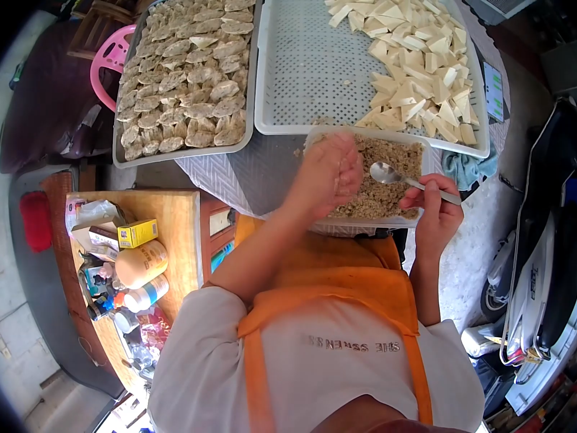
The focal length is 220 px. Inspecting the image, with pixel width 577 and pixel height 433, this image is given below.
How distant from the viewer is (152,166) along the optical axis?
120.2 centimetres

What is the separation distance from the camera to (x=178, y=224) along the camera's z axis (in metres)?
0.574

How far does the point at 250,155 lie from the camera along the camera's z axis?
15.46 inches

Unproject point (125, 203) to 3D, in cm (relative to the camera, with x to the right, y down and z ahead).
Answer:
(-54.4, -4.9, 59.1)

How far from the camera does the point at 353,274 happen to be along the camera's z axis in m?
0.299

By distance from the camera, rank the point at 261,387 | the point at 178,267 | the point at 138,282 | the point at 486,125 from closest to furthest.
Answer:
1. the point at 261,387
2. the point at 486,125
3. the point at 138,282
4. the point at 178,267

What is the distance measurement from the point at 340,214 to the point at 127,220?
57.0 cm

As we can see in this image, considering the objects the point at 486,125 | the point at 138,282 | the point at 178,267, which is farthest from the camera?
the point at 178,267

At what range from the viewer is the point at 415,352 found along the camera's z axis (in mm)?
176

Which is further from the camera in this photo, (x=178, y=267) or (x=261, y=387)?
(x=178, y=267)

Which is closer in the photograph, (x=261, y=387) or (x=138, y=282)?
(x=261, y=387)

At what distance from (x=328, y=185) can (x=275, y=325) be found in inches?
6.36

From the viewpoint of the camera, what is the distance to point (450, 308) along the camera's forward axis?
3.640ft

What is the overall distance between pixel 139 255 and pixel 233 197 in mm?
314

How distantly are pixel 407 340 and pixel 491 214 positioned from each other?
139.6cm

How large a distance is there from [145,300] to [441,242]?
67.6 cm

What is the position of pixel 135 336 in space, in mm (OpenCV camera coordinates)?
(-609, 456, 619)

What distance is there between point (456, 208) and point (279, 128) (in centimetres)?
28.9

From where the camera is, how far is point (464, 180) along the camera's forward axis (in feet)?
1.139

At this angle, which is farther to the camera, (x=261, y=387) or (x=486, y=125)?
(x=486, y=125)

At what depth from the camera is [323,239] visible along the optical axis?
42.6 cm

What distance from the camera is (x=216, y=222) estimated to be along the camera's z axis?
0.827 metres

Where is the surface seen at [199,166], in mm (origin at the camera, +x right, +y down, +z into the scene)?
(-174, -99, 402)
